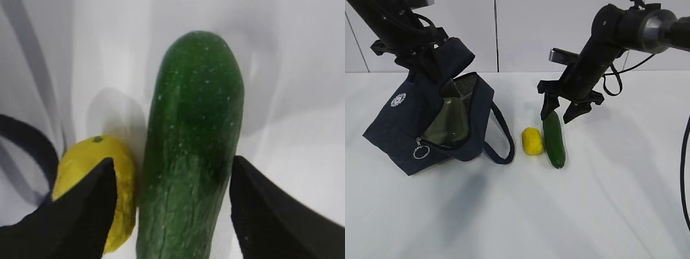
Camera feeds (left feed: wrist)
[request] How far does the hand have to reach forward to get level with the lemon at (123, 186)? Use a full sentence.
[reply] For the fingertips to be even with the lemon at (123, 186), the arm must advance 38 millimetres.
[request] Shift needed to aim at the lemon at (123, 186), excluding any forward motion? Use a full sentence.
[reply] For the TCP to aim directly at the lemon at (123, 186), the required in-plane correction is 30 millimetres to the left and 36 millimetres down.
